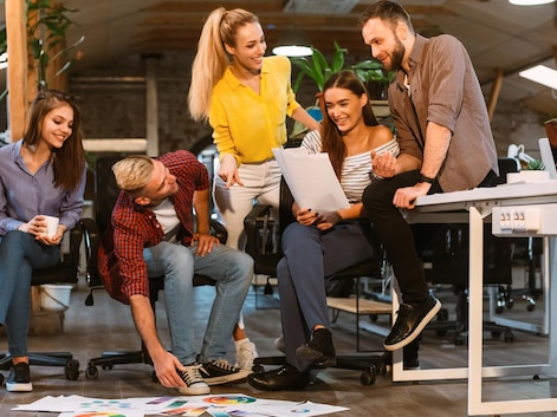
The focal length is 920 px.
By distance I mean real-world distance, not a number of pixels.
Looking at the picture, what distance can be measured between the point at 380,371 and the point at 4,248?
1431 mm

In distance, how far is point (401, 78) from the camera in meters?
3.21

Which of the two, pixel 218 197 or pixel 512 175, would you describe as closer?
pixel 512 175

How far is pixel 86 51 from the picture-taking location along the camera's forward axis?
12.8 metres

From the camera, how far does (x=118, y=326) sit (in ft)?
17.8

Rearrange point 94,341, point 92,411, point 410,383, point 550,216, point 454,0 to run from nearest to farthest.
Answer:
point 550,216 < point 92,411 < point 410,383 < point 94,341 < point 454,0

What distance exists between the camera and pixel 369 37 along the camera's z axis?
3139 mm

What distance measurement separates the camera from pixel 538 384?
10.8 feet

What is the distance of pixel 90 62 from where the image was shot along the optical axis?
13922 millimetres

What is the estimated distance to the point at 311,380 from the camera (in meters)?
3.36

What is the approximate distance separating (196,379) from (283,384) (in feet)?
0.97

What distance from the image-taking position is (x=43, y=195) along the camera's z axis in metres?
3.49

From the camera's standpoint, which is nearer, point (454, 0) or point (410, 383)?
point (410, 383)

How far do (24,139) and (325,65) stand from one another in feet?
8.60

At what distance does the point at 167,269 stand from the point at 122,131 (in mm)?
11872

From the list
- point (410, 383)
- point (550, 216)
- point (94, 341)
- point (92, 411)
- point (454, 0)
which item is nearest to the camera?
point (550, 216)

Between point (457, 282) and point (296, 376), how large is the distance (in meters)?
1.35

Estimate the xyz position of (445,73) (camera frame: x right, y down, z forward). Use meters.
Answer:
(0.54, -0.44, 3.00)

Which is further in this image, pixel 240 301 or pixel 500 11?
pixel 500 11

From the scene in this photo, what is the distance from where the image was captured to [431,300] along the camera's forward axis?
2.98m

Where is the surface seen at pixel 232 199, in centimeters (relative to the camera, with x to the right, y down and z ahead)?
(-18, -4, 354)

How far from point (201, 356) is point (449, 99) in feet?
4.17

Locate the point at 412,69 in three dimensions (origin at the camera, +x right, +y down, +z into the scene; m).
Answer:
(0.45, -0.47, 3.14)
